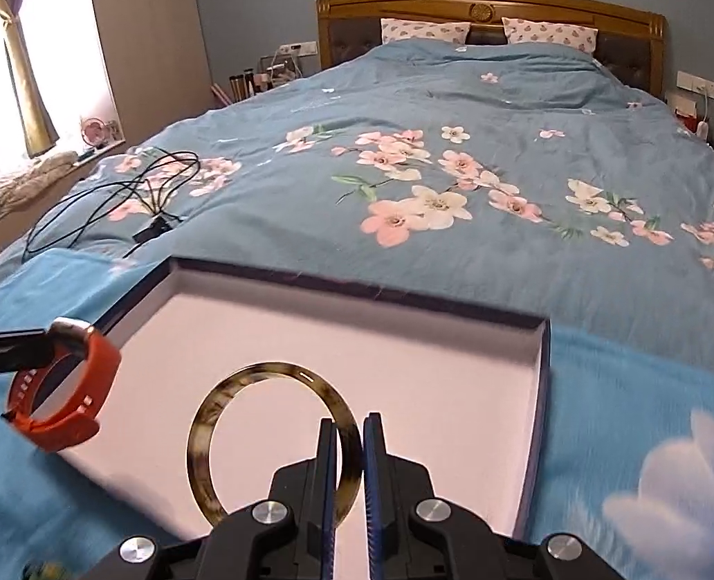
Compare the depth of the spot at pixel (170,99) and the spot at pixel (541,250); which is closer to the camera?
spot at pixel (541,250)
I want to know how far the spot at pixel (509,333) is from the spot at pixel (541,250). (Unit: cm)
26
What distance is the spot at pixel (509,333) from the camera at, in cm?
25
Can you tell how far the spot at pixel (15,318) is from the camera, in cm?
35
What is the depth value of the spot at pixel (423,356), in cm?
26
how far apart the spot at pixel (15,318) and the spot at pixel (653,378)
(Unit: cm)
57
